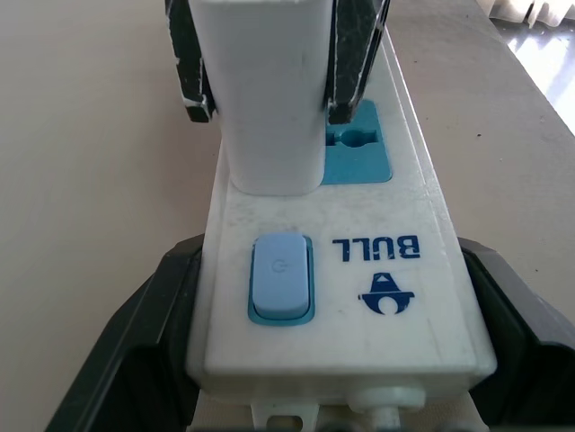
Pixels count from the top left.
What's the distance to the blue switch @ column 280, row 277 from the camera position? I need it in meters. 0.072 m
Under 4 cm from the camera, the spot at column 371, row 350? no
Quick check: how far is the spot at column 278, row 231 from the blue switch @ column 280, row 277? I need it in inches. 0.5 in
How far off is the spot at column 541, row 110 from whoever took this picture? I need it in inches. 6.5 in
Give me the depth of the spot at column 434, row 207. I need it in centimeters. 8.5 cm
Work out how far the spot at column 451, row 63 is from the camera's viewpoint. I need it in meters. 0.192 m
